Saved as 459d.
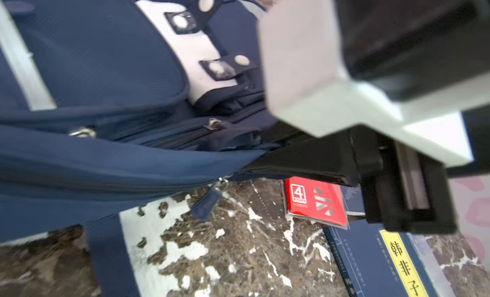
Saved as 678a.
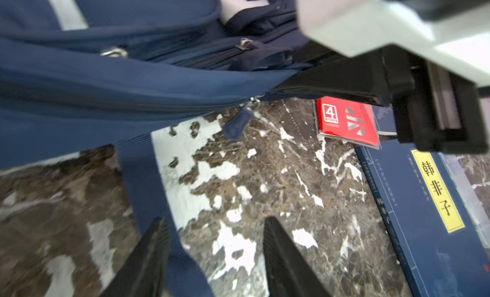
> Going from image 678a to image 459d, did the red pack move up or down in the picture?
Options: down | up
down
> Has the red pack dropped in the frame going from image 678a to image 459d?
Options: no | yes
yes
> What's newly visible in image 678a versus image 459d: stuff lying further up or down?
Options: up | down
down
